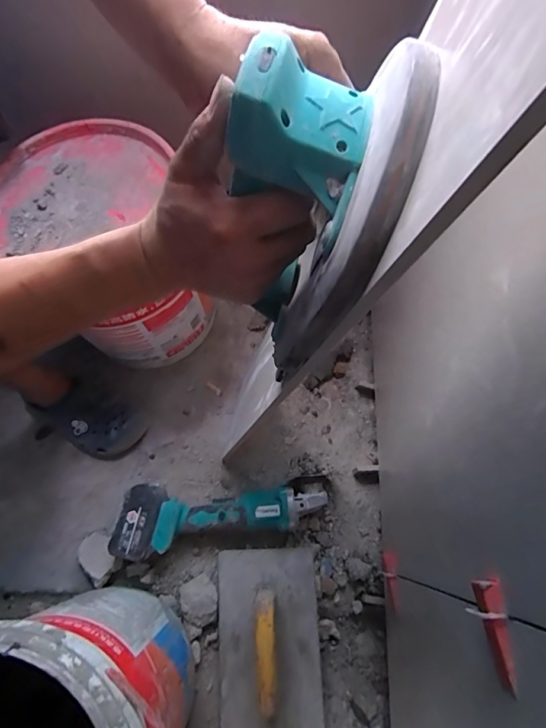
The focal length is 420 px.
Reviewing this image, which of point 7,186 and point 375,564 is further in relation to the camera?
point 375,564

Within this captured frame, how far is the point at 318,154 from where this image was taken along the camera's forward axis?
20.8 cm

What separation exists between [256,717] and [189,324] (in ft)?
2.165

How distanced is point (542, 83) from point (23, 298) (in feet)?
0.977

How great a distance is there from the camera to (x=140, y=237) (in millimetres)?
294

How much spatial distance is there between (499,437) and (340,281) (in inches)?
8.78

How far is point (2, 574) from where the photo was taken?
0.761 metres

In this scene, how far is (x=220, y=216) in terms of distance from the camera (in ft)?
0.811

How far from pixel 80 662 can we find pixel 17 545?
0.452 metres

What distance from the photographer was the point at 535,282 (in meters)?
0.294

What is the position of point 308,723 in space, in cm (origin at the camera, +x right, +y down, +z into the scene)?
(5.6, 56.3, 66.3)

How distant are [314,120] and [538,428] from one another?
24.6cm

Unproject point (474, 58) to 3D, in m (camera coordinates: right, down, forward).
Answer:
(0.076, -0.116, 0.161)

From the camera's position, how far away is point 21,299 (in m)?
0.286

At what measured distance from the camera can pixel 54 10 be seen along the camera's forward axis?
65.7 cm

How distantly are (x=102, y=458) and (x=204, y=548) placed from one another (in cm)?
25.9

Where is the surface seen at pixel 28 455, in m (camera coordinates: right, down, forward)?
(-0.481, 0.180, 0.835)

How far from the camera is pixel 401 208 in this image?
7.45 inches

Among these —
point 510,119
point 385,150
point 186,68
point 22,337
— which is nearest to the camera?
point 510,119

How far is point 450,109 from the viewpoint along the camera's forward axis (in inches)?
6.66

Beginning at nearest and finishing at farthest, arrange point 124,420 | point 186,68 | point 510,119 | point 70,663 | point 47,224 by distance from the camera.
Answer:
point 510,119
point 186,68
point 70,663
point 47,224
point 124,420

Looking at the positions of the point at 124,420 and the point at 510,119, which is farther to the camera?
the point at 124,420
